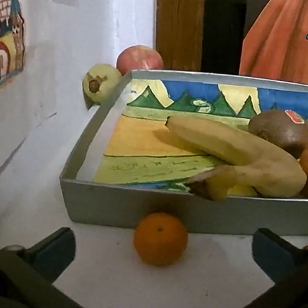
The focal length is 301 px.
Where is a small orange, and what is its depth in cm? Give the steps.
Position in the image: (160, 238)
Endpoints: (133, 239), (188, 239)
Size in the image = 188 − 133 = 55 px
Real size ≈ 3.1 cm
Depth = focal length × real size ÷ size in the image = 301 × 3.1 ÷ 55 = 17.0 cm
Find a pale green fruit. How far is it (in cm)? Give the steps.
Position in the image: (100, 83)
Endpoints: (86, 95), (114, 67)
Size in the image = √((114 − 86)² + (95 − 67)²) = 40 px
Real size ≈ 4.9 cm
Depth = focal length × real size ÷ size in the image = 301 × 4.9 ÷ 40 = 36.9 cm
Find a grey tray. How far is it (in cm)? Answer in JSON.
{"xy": [242, 214], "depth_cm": 17.3}
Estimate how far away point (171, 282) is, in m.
0.16
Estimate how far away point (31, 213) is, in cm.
19.5
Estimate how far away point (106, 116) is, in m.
0.29
